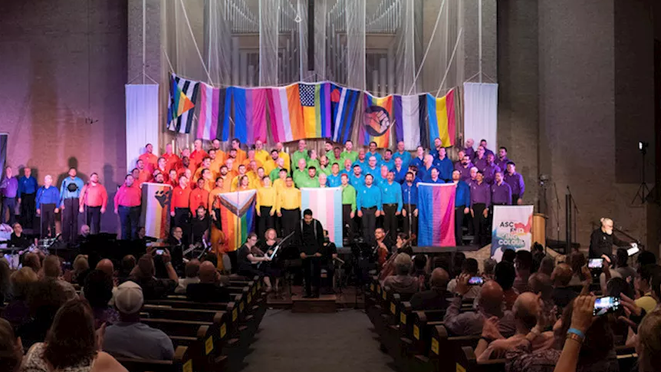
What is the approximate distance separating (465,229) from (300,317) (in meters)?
5.85

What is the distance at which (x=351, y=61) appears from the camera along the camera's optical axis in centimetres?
1771

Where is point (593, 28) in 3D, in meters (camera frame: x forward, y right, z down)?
(18.16, 5.80, -3.47)

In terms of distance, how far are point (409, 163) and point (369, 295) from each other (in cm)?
693

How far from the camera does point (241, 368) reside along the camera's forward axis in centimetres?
716

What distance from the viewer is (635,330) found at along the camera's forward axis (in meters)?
4.88

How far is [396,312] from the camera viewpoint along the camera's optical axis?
7.34 m

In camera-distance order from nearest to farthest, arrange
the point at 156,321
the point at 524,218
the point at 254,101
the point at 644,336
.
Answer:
1. the point at 644,336
2. the point at 156,321
3. the point at 524,218
4. the point at 254,101

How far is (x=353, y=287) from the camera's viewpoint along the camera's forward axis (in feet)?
43.7

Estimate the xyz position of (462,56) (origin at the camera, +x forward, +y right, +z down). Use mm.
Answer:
(17769, 2853, -2808)

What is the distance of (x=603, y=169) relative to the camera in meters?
17.9

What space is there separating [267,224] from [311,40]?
15.7 feet

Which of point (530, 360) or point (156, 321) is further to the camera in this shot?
point (156, 321)

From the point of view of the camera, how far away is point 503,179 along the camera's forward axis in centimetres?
1562

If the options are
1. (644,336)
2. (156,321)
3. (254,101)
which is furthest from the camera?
(254,101)

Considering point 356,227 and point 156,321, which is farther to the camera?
point 356,227

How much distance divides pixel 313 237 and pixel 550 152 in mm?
8268

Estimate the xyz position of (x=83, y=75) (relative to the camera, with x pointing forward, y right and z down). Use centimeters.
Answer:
(1843, -560, -251)

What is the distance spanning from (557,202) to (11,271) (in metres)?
13.8

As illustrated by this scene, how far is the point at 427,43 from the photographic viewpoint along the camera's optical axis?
19014 mm

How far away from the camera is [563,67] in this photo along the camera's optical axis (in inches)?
727

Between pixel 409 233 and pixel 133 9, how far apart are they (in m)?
7.70

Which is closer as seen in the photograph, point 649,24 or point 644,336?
point 644,336
